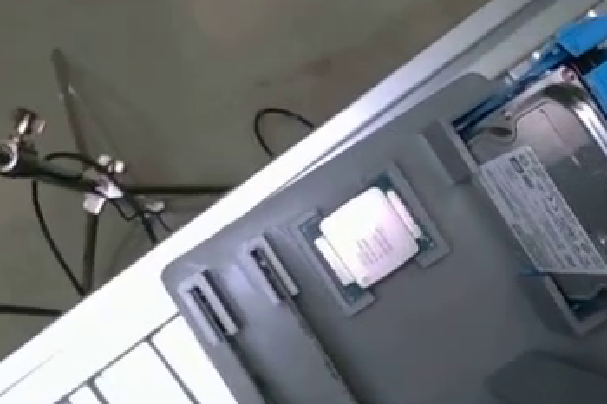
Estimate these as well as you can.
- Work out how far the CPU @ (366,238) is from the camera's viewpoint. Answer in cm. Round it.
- Looks like 35cm.
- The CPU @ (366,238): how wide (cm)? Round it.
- It's about 5cm across.
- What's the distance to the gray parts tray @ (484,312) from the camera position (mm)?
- That's 366mm.
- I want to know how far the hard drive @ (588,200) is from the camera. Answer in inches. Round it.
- Close to 10in.
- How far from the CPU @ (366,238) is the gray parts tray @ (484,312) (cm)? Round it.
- 8cm or so.
